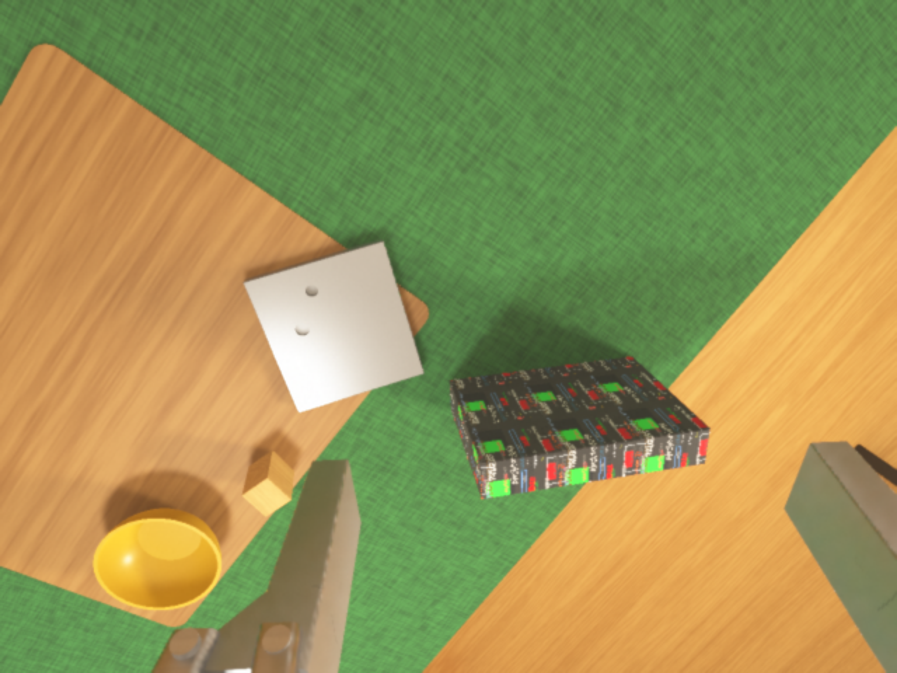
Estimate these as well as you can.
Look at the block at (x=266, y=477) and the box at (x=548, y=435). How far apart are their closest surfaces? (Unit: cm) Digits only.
14.9
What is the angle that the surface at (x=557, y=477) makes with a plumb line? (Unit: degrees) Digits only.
90
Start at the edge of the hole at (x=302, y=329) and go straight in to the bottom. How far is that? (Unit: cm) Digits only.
0.4
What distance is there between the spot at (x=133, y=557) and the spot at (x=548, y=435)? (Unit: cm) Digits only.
38.1
